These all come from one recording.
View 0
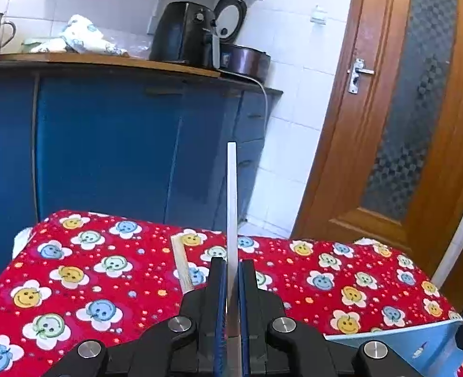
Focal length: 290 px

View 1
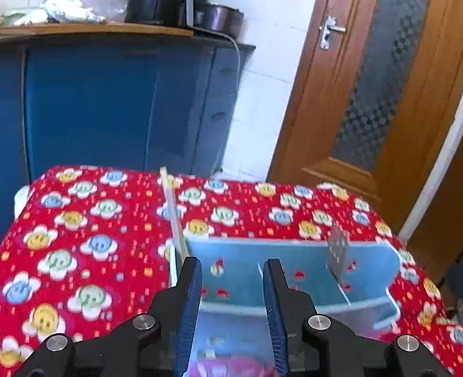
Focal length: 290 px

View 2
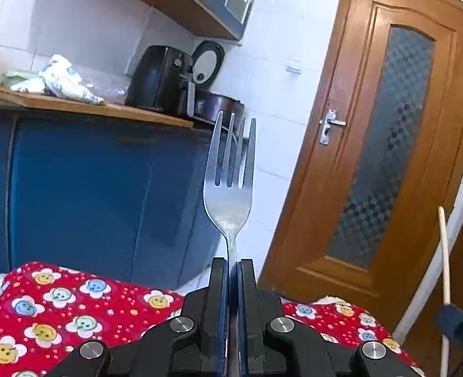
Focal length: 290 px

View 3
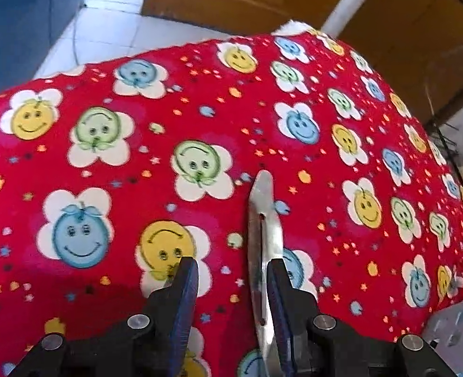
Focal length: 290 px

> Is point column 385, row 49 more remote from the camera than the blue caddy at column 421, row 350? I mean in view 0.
Yep.
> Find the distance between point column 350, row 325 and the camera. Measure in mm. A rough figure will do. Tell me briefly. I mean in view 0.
It's about 270 mm away.
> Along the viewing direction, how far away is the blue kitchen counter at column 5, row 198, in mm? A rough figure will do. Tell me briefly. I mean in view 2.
About 444 mm from the camera.
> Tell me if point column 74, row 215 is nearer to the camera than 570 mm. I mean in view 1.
Yep.
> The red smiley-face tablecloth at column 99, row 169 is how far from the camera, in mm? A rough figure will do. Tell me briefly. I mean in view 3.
137 mm from the camera.
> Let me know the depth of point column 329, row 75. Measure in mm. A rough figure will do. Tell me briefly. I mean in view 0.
Somewhere near 1332 mm.
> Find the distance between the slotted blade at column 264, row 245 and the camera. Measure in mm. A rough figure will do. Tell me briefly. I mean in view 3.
It's about 142 mm away.
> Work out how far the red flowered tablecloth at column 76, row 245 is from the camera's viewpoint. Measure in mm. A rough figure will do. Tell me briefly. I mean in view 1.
The depth is 285 mm.
